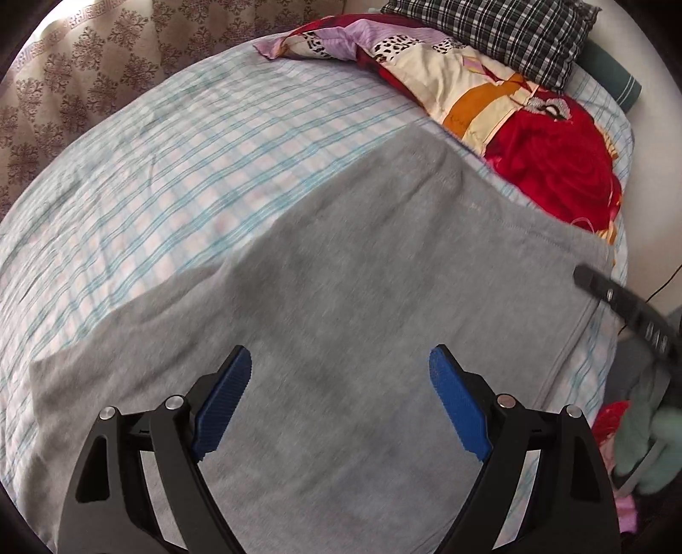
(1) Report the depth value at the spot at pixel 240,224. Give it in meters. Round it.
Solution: 0.20 m
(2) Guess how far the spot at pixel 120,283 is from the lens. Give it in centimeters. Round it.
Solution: 17 cm
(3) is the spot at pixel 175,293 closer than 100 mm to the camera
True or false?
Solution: false
